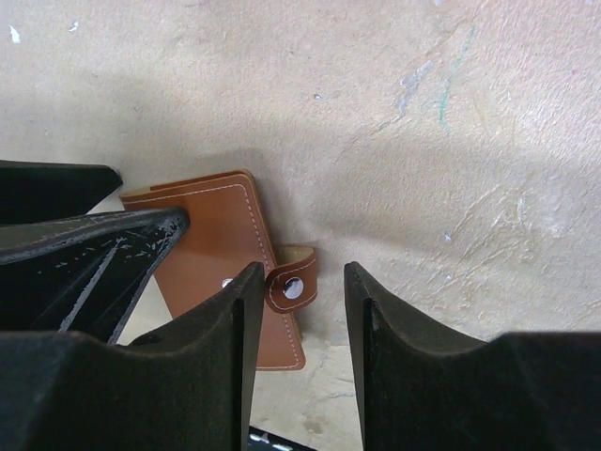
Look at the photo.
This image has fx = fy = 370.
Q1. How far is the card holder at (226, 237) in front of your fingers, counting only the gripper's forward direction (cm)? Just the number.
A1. 2.4

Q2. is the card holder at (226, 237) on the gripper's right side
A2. No.

